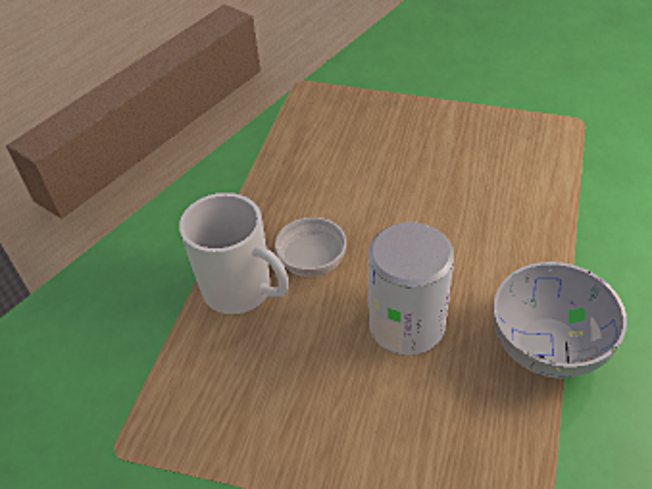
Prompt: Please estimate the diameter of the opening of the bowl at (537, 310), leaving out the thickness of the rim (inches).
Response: 4.4

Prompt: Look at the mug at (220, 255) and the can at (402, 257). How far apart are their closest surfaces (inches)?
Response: 3.0

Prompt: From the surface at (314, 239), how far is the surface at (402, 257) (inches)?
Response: 7.1

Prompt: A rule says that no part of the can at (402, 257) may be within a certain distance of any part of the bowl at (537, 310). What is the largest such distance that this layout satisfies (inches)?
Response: 1.6

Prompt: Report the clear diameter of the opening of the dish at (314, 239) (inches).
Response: 2.7

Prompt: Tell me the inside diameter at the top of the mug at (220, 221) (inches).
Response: 2.6

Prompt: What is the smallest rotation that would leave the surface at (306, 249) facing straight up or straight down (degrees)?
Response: 0

